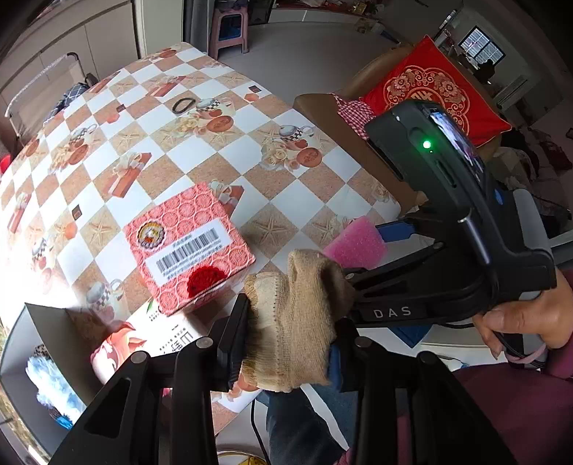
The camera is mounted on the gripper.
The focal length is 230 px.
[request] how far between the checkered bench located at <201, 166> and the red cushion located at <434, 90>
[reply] About 68.1 centimeters apart.
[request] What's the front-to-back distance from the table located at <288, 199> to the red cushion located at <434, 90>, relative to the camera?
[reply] 11.7 centimeters farther.
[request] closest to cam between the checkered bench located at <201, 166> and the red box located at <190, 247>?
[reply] The red box sits closer.
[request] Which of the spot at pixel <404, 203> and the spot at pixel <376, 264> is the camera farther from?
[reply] The spot at pixel <404, 203>, by depth.
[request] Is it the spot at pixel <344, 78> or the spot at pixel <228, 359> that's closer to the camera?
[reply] Going with the spot at pixel <228, 359>.
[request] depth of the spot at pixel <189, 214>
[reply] Estimated at 15.1 centimeters.
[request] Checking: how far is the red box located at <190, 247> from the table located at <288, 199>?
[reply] ~22.2 centimeters
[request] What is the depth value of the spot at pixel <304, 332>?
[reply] Maybe 8.1 centimeters.
